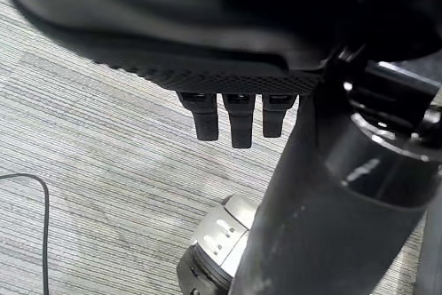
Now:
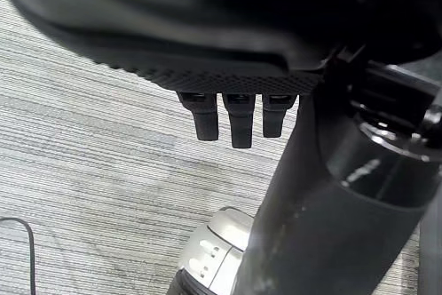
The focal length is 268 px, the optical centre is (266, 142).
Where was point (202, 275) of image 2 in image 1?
[216, 253]
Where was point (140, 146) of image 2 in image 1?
[159, 123]
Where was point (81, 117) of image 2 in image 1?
[106, 87]
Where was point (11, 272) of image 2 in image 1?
[20, 228]
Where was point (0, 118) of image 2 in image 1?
[28, 77]
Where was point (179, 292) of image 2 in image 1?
[191, 266]
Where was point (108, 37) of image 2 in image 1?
on the gripper
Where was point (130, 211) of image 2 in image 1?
[141, 185]
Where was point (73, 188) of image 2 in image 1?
[90, 155]
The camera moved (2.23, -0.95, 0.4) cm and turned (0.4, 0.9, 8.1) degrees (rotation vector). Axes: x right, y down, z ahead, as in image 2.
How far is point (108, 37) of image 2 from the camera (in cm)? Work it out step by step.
Same point in image 1: it moves with the camera, so can't triangulate
Depth by eye ≈ 5.5 cm
